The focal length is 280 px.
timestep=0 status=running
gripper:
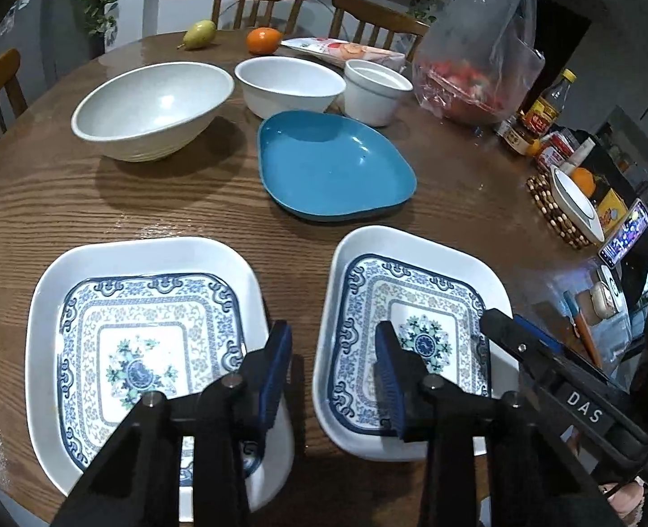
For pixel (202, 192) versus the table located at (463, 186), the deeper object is the table located at (463, 186).
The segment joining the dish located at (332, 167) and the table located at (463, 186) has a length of 16.5 cm.
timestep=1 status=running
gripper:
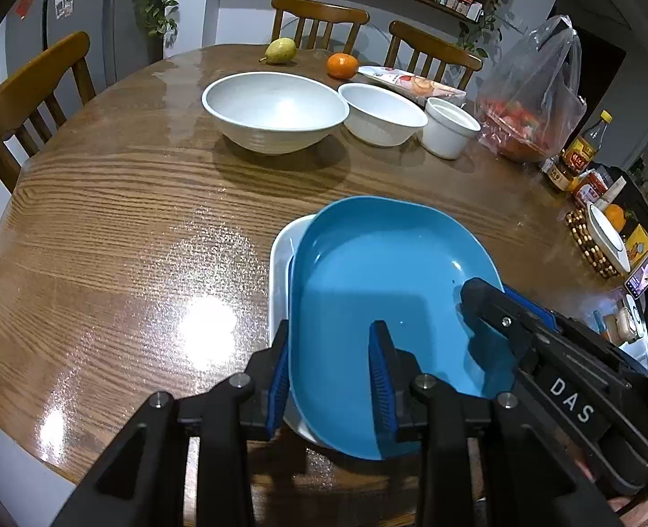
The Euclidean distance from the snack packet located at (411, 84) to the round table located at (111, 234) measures 51.2 cm.
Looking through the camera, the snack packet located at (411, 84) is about 41.4 cm away.
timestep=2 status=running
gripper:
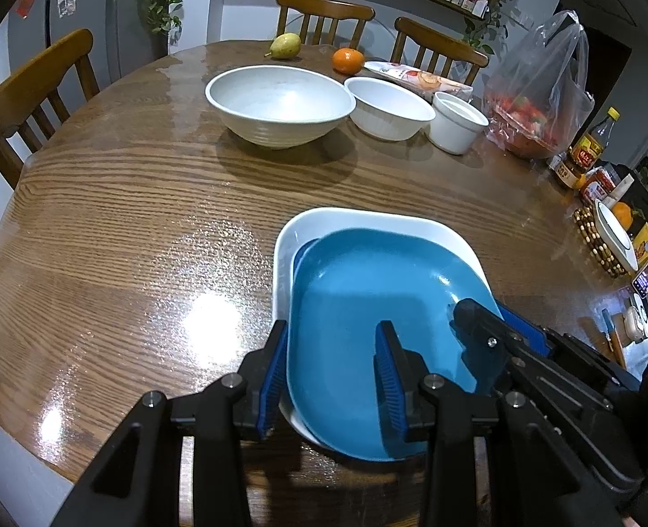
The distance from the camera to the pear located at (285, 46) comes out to 39.1 cm.
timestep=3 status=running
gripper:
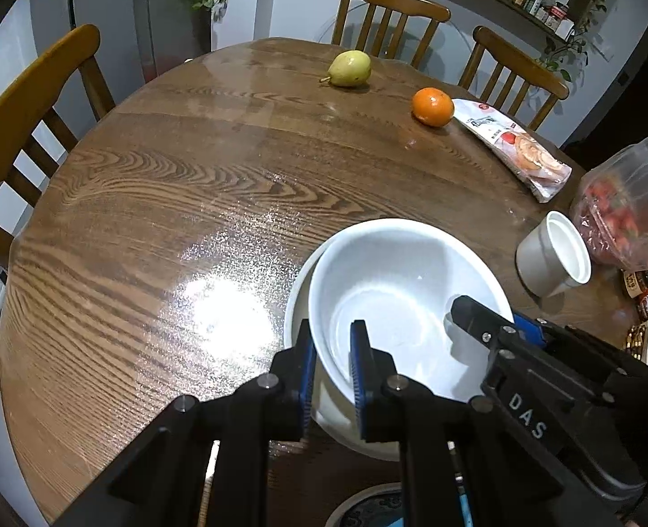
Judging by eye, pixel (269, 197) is 22.8 cm from the camera.
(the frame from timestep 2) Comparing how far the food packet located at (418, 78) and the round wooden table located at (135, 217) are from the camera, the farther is the food packet.
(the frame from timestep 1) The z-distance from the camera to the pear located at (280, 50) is 39.8 cm.
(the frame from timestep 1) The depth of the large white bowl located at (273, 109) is 26.9 cm.
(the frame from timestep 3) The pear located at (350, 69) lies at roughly 30.0 cm from the camera.
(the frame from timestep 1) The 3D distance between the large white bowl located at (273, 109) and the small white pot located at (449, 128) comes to 21.4 cm.
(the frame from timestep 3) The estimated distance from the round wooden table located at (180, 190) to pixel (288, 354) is 19.5 cm.
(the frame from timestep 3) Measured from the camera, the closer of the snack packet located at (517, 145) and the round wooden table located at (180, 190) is the round wooden table.
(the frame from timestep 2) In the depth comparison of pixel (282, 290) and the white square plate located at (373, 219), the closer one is pixel (282, 290).
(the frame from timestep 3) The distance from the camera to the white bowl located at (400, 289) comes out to 16.0 cm.
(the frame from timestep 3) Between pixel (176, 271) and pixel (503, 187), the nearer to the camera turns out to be pixel (176, 271).
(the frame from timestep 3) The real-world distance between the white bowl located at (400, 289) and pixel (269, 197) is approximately 13.6 cm.
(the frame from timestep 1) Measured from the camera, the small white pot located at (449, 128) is 28.7 cm away.
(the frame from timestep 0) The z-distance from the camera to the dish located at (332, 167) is 23.2 cm.
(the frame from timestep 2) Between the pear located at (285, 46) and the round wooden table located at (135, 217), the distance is 42.9 cm.
